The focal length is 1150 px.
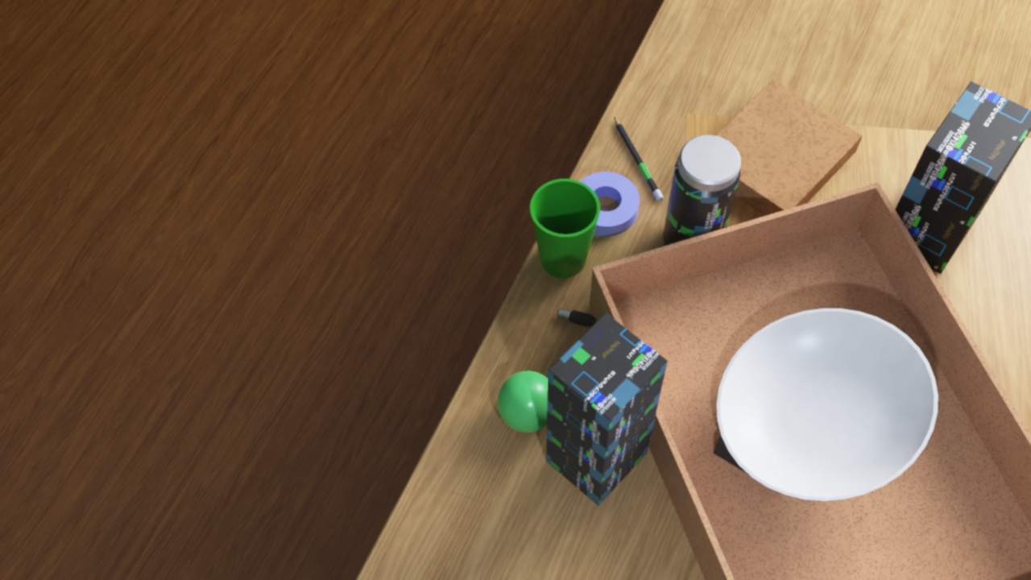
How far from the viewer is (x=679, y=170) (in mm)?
1070

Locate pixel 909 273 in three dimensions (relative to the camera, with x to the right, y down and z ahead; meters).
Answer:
(0.382, -0.016, 1.112)

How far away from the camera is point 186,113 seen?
2.231 m

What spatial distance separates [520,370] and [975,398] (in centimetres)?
42.4

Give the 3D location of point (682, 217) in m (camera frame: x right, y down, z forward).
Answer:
(0.161, -0.070, 1.106)

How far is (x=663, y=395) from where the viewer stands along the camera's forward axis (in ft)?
3.607

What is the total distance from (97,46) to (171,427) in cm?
87.6

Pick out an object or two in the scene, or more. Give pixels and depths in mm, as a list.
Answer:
- ball (523,401): 1043 mm
- plug (577,317): 1133 mm

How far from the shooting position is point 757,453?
102.3 cm

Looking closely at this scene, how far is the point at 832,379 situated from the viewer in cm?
105.1

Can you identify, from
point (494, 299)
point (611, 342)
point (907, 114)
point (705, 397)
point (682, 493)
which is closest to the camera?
point (611, 342)

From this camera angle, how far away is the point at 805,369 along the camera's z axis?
106.4 centimetres

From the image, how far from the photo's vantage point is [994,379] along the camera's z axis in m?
1.023

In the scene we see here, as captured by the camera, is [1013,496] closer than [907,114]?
Yes

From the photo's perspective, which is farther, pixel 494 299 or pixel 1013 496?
pixel 494 299

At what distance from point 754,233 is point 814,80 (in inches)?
10.50

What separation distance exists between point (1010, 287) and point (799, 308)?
0.216m

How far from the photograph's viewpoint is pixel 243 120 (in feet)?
7.282
